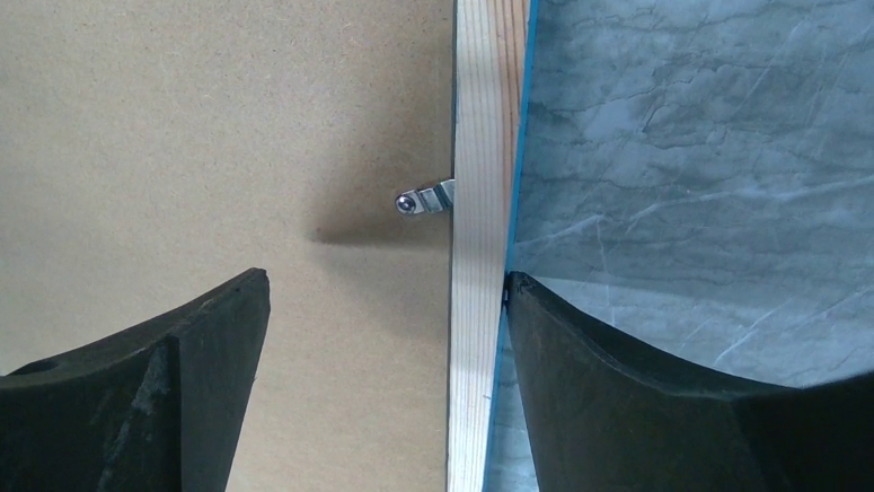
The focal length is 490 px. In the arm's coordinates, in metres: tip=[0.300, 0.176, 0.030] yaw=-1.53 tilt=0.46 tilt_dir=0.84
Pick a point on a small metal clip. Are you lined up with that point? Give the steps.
Small metal clip: at (426, 199)
Spot straight below the gripper: (401, 255)
Error right in the picture ≈ 0.008 m
Error up in the picture ≈ 0.022 m
Picture right, in the arm's axes = (cos(yaw), sin(yaw)) = (cos(-1.53), sin(-1.53)) = (0.041, -0.999)
Picture up, in the arm's axes = (-sin(yaw), cos(yaw)) = (0.999, 0.041)
Move = error right × picture right + error up × picture up = 0.008 × (0.041, -0.999) + 0.022 × (0.999, 0.041) = (0.022, -0.007) m
New position = tip + move = (0.300, 0.176) + (0.022, -0.007) = (0.322, 0.169) m
Length of the move = √(0.022² + (-0.007)²) = 0.023 m
Lined up (within 0.02 m)? 0.023 ≥ 0.02, so no
